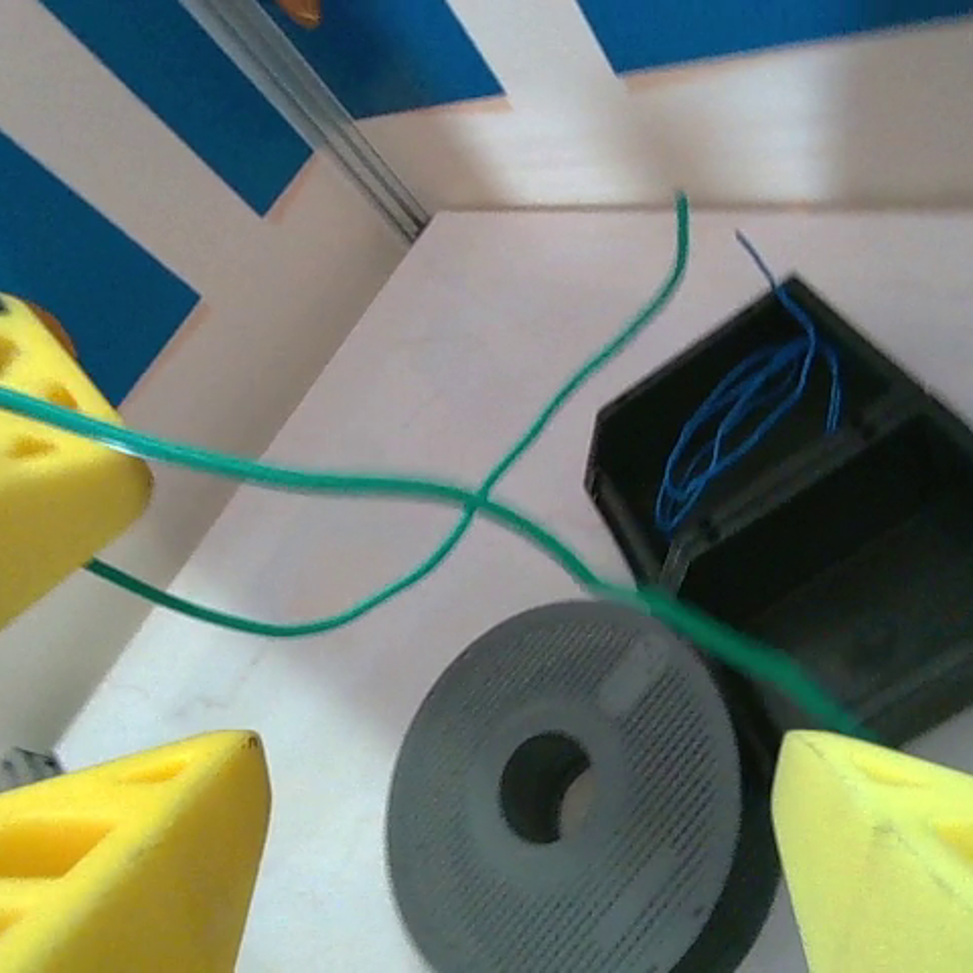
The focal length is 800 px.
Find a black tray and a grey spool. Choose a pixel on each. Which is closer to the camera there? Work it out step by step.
Black tray: pixel (882, 548), depth ≈ 42.8 cm
Grey spool: pixel (517, 880), depth ≈ 37.6 cm
Compare the depths: 37.6 < 42.8
Closer to the camera: grey spool
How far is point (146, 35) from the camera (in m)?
0.743
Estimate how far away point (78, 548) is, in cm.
13.0
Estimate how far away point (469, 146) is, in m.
0.788
